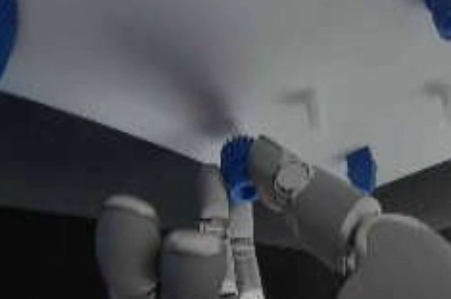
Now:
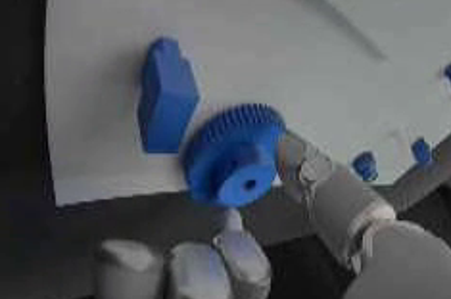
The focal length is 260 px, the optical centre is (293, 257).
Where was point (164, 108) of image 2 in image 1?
moved
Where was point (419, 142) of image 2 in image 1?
[360, 153]
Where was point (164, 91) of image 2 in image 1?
moved
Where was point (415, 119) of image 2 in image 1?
[354, 95]
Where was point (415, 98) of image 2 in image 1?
[352, 28]
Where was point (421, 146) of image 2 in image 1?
[361, 160]
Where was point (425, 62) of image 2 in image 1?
out of view
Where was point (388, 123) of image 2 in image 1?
[288, 63]
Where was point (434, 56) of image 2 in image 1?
out of view
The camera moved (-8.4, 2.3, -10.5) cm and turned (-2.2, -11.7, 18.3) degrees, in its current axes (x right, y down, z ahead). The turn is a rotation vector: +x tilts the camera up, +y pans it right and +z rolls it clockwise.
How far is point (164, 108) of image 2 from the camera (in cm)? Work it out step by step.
Match in image 1: it moved, so can't triangulate
Depth ≈ 6.3 cm
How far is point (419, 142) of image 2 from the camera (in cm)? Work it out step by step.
Match in image 1: (360, 153)
Lens distortion: too large to triangulate
Depth ≈ 26.1 cm
